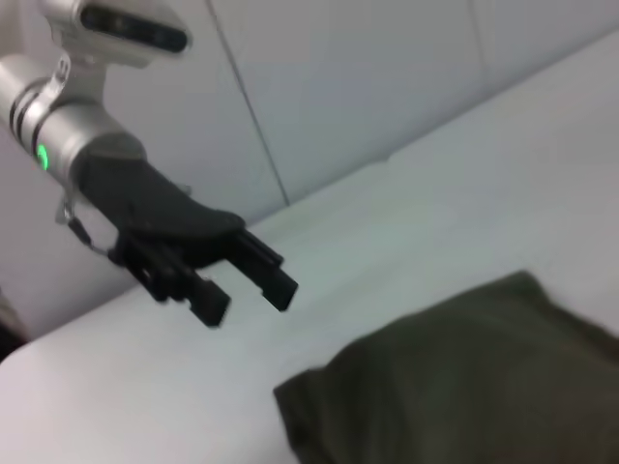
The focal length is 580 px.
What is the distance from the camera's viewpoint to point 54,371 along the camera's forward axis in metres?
0.68

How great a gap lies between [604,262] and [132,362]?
1.540 ft

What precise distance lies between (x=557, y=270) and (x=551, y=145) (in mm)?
269

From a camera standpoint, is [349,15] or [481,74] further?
[481,74]

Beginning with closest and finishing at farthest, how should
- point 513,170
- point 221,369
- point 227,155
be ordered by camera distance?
point 221,369
point 513,170
point 227,155

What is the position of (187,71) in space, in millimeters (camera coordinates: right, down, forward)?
(-170, -216, 780)

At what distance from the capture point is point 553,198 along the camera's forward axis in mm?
601

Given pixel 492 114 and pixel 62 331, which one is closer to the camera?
pixel 62 331

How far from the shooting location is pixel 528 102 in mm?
866

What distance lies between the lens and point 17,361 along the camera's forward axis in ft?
2.40

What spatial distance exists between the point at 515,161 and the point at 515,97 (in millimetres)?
244

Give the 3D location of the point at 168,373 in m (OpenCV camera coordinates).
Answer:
(-0.145, 0.138, 0.581)

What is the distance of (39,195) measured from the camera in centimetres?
75.5

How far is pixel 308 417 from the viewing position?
1.309ft

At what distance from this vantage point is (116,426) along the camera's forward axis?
535mm

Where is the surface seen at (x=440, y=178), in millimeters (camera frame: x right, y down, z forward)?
(159, -71, 747)

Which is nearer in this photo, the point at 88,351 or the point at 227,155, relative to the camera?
the point at 88,351

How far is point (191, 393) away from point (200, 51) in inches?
18.05

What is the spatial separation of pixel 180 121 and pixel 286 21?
200 millimetres

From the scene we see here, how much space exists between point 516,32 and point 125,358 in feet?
2.50

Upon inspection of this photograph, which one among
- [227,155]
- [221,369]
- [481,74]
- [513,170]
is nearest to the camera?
[221,369]

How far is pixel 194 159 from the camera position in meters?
0.82

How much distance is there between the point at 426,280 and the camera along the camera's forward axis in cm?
55.3
